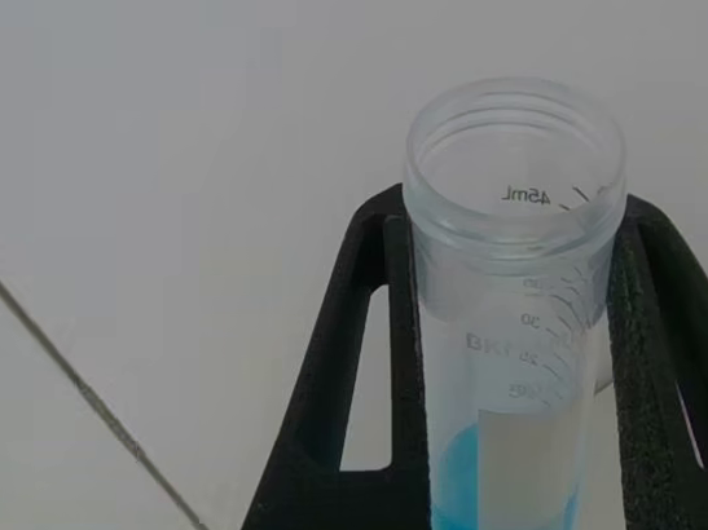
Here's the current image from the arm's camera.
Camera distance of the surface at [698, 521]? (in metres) Around 0.070 m.
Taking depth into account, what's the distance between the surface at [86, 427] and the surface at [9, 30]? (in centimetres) Close to 16.9 cm.
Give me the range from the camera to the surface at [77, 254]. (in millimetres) 347 mm.
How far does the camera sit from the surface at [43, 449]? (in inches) I'd estimate 14.6 in.
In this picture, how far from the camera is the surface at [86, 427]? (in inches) It's about 14.8 in away.
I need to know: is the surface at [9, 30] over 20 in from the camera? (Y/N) N
